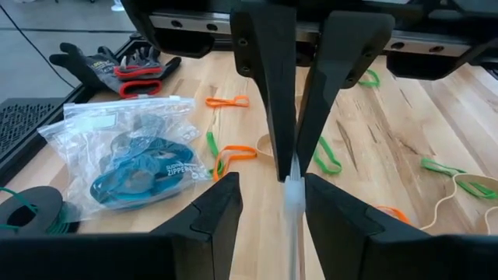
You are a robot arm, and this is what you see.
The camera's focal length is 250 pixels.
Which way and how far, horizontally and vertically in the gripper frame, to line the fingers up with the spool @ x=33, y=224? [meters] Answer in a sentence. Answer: The sideways and vertical offset from the gripper's axis to the spool @ x=33, y=224 is 0.213 meters left and 0.096 meters down.
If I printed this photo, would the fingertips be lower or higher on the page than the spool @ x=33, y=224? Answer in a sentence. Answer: The fingertips are higher in the photo.
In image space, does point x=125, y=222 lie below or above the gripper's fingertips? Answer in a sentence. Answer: In the image, point x=125, y=222 is below the gripper's fingertips.
